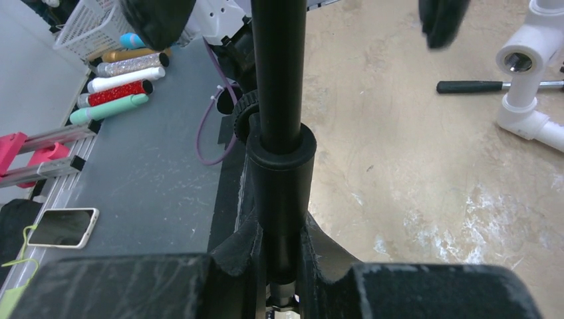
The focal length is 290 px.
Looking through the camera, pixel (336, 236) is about 38.9 cm away.
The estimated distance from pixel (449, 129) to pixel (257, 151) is 40.7 cm.
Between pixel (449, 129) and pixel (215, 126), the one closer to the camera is pixel (449, 129).
